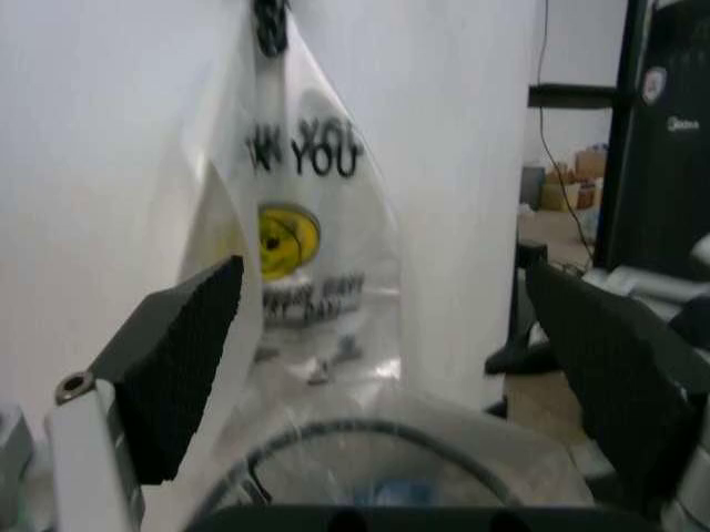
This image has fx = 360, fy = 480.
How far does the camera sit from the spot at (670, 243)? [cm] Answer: approximately 59.8 cm
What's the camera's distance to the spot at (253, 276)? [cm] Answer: approximately 32.3 cm
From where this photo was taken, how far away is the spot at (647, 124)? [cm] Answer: approximately 63.0 cm
